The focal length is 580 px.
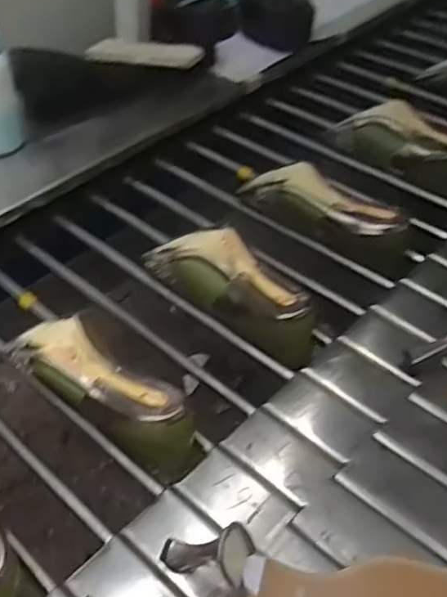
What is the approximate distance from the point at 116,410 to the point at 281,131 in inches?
23.92

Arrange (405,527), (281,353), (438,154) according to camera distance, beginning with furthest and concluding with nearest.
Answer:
(438,154)
(281,353)
(405,527)

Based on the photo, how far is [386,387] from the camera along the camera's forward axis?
0.607 m

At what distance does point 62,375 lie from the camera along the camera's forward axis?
1.702ft

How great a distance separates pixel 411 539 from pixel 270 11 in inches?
37.63

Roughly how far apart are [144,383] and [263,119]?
0.596 meters

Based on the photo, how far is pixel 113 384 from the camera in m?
0.517

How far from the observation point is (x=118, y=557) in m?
0.444

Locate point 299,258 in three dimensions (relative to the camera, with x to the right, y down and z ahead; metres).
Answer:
(0.094, -0.046, 0.782)

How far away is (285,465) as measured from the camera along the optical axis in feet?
1.734

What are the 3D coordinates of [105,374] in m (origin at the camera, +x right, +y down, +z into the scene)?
(-0.108, 0.070, 0.522)

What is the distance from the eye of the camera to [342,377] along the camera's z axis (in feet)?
1.986

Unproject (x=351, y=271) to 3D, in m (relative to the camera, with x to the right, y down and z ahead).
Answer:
(0.151, -0.027, 0.743)

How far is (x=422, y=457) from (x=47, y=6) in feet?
2.915

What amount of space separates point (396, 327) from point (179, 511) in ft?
1.091

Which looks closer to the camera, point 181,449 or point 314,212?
point 181,449

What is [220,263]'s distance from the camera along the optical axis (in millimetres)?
642

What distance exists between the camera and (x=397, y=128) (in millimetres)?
841

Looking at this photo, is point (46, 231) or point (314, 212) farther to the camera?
point (46, 231)

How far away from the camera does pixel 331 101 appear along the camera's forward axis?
0.973 meters

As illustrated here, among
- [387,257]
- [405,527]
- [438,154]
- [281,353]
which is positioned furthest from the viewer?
[438,154]

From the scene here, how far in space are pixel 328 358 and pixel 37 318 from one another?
0.328 meters

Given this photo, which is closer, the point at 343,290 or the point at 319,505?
the point at 319,505
